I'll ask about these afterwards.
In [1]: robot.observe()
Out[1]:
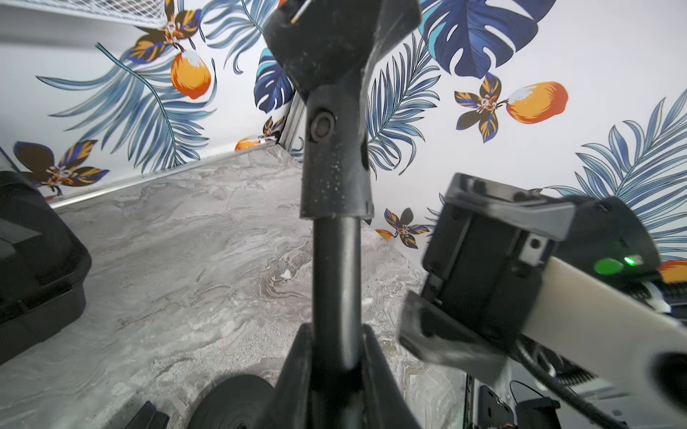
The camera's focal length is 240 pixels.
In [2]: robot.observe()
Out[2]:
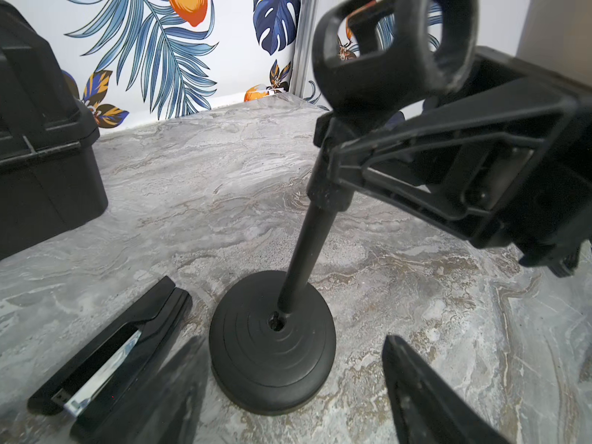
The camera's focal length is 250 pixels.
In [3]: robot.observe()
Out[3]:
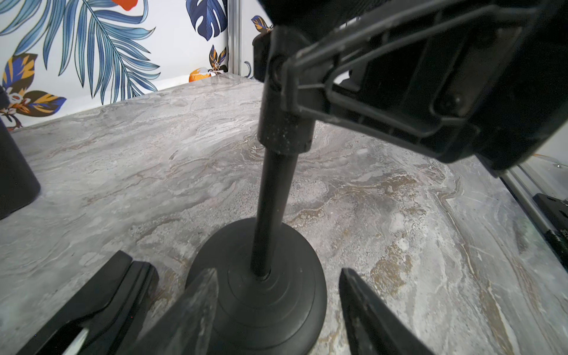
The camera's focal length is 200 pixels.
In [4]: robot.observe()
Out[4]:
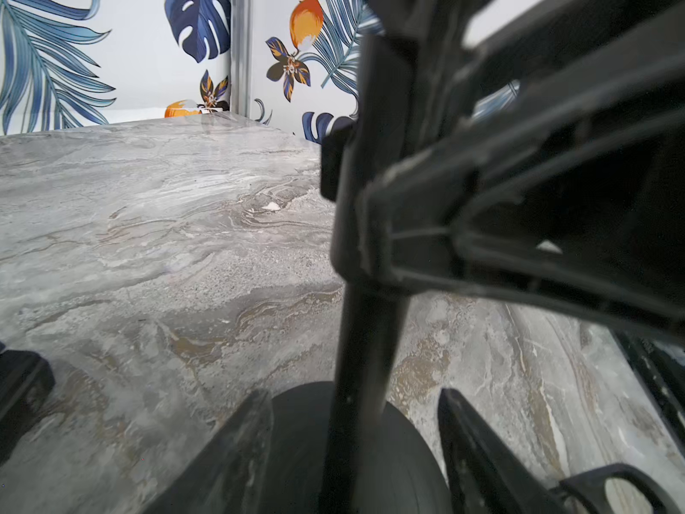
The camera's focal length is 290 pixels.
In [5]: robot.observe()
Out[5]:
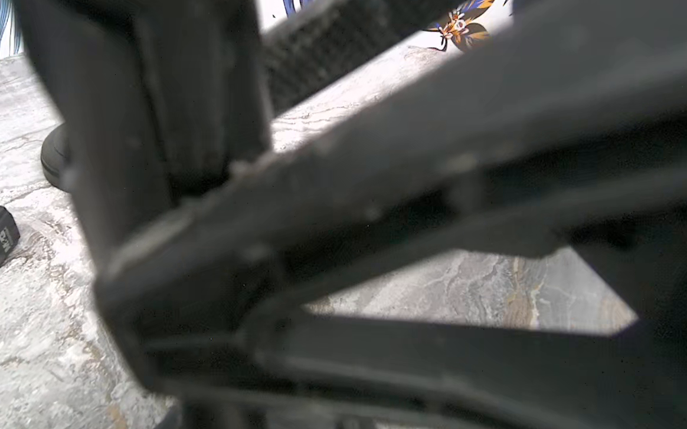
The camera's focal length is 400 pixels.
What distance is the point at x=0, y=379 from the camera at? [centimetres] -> approx. 15.4cm
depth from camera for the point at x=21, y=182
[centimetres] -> approx. 25.3cm
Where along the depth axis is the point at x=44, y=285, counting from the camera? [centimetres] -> approx. 19.4cm
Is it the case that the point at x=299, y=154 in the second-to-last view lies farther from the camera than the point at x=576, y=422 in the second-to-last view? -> yes
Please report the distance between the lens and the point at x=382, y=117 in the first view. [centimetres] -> approx. 61.7cm
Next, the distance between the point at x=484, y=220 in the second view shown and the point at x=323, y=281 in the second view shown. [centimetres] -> approx. 18.8cm
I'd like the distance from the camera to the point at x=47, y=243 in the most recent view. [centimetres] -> approx. 21.6cm
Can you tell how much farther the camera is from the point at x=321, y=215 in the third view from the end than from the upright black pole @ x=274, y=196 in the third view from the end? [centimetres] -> approx. 13.8cm
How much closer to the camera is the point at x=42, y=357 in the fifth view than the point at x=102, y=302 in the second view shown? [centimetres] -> 6.1cm
